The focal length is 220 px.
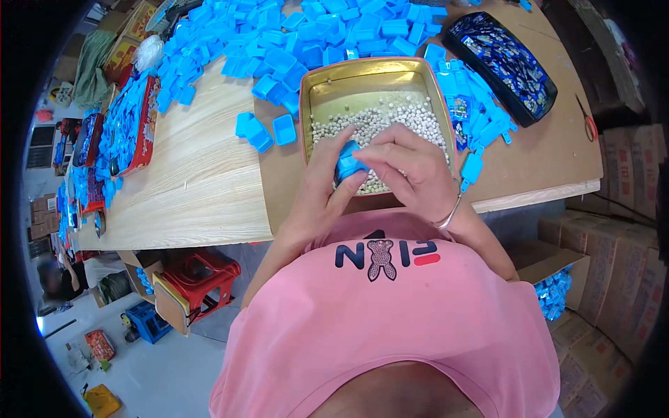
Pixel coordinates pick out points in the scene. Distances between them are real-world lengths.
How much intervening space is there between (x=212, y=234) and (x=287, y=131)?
0.319 metres

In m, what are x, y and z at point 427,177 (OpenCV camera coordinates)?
(0.071, -0.030, 0.182)

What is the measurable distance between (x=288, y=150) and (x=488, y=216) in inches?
46.78

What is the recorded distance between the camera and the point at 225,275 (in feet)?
3.507

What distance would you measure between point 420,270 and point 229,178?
43.9 cm

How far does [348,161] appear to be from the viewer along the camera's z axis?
0.243 metres

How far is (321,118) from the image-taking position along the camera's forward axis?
15.12 inches

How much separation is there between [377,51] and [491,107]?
25.6cm

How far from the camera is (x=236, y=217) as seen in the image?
44.3cm

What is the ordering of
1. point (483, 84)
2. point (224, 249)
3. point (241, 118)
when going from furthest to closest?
1. point (224, 249)
2. point (241, 118)
3. point (483, 84)

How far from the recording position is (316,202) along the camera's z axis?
0.806 ft

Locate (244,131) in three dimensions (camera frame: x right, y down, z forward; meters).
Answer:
(-0.210, -0.163, 0.377)

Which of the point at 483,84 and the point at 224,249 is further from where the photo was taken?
the point at 224,249

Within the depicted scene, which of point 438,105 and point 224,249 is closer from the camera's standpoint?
point 438,105

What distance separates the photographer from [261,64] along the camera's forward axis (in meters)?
0.347

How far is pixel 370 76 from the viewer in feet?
1.207

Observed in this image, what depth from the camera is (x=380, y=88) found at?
36.8cm

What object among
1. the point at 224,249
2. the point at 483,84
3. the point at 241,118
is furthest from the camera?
the point at 224,249

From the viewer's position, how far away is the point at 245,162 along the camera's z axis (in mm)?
431

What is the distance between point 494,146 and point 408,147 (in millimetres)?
309

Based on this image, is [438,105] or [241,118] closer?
[438,105]

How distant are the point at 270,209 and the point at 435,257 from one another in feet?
1.093

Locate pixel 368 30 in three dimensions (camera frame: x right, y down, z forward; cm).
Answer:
(3.8, -33.1, 28.7)
